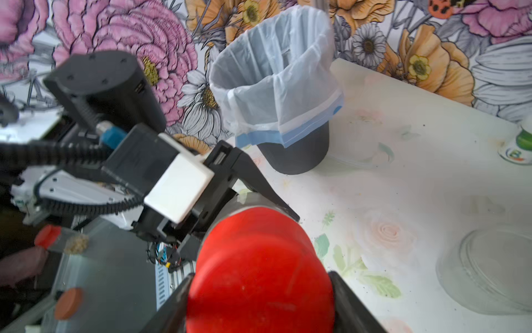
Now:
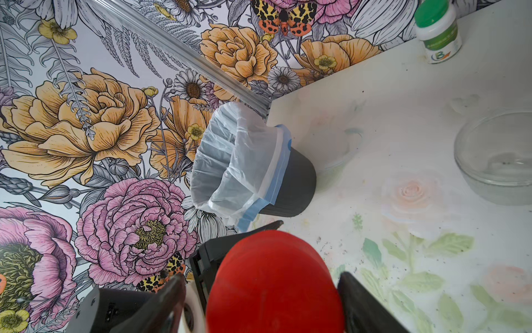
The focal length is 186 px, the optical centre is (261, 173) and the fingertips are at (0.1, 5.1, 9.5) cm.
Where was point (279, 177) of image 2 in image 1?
[306, 130]
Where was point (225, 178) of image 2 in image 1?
[264, 82]
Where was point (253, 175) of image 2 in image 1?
[291, 105]
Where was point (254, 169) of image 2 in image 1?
[296, 100]
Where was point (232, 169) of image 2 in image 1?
[279, 80]
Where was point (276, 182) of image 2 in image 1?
[301, 131]
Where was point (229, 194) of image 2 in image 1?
[255, 102]
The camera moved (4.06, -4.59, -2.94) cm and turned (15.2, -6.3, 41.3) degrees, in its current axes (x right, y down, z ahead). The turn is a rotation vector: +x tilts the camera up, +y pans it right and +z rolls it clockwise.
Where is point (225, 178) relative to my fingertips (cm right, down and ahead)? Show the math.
Same point in image 1: (264, 82)
Lens distortion: small, but non-square pixels can throw off triangulation
Estimated depth ≈ 33.3 cm
Right of the camera ≈ -6.4 cm
Down from the camera ≈ 0.7 cm
From the fingertips = (right, down, depth) - fingertips = (-6.4, 0.7, 33.3) - (0.1, 5.1, 9.5) = (-6.5, -4.4, 23.8) cm
Would closing now pinch that exact spot? no
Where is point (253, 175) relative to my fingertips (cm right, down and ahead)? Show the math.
Same point in image 1: (291, 105)
Lens distortion: small, but non-square pixels can throw off triangulation
Estimated depth ≈ 33.2 cm
Right of the camera = (x - centre x) · depth / focal length = (253 - 261) · 33.2 / 186 = -1.4 cm
Down from the camera = (y - centre y) · depth / focal length = (175 - 173) · 33.2 / 186 = 0.4 cm
From the fingertips = (right, down, depth) - fingertips = (-1.4, 0.4, 33.2) - (0.1, 5.1, 9.5) = (-1.5, -4.7, 23.7) cm
Would closing now pinch that exact spot? no
